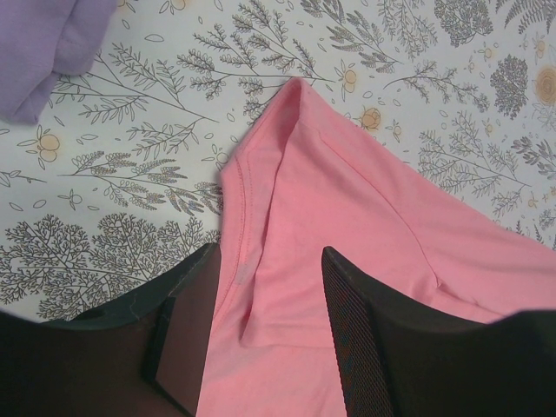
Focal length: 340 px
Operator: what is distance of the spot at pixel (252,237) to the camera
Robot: 25.1 cm
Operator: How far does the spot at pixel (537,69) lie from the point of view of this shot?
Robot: 35.6 cm
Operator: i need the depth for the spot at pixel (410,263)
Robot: 31.0 cm
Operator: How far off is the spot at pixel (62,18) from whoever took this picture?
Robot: 17.9 cm
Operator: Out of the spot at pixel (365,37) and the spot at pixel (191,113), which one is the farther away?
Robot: The spot at pixel (365,37)
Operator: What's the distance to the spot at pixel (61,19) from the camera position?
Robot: 17.8 cm
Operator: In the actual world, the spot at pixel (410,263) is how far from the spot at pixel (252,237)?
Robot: 15.6 cm
